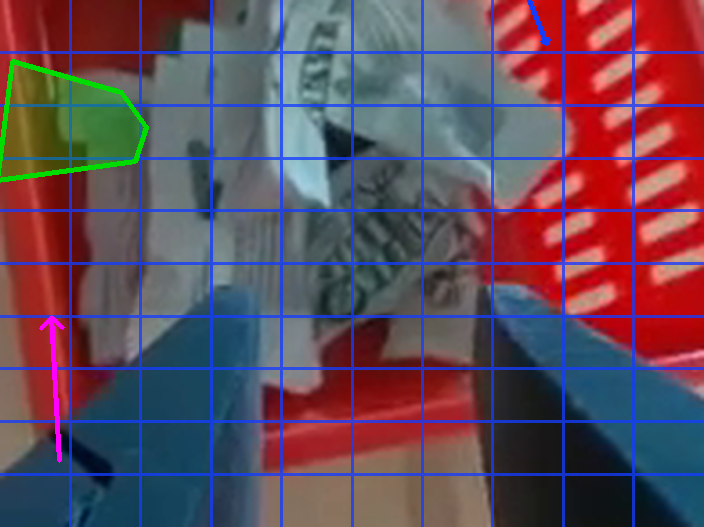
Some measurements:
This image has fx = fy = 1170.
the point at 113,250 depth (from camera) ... 20 cm
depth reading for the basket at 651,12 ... 20 cm
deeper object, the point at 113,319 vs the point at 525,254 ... the point at 525,254
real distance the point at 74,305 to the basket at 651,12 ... 11 cm
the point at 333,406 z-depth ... 20 cm
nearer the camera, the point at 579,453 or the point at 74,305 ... the point at 579,453
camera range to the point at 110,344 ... 20 cm
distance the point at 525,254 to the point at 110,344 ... 8 cm
